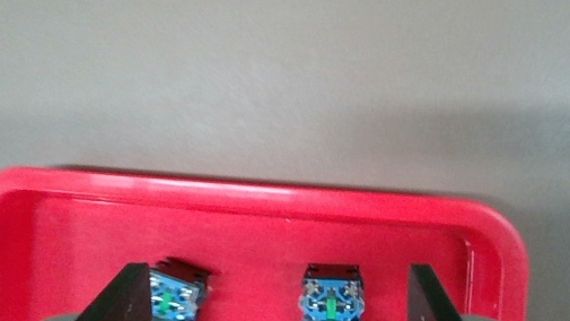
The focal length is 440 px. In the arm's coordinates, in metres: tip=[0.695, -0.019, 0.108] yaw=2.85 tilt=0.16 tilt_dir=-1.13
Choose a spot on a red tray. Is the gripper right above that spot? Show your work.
Red tray: pixel (67, 222)
Where the gripper would land: (310, 230)
Error right in the picture ≈ -0.165 m
Error up in the picture ≈ 0.003 m
Picture right, in the arm's axes = (cos(yaw), sin(yaw)) = (cos(2.85), sin(2.85)) = (-0.958, 0.287)
Picture up, in the arm's axes = (-sin(yaw), cos(yaw)) = (-0.287, -0.958)
Move = error right × picture right + error up × picture up = -0.165 × (-0.958, 0.287) + 0.003 × (-0.287, -0.958) = (0.157, -0.050) m
New position = tip + move = (0.695, -0.019) + (0.157, -0.050) = (0.852, -0.069) m
Distance to move = √(0.157² + (-0.050)²) = 0.165 m
Lined up (within 0.02 m)? 0.165 ≥ 0.02, so no
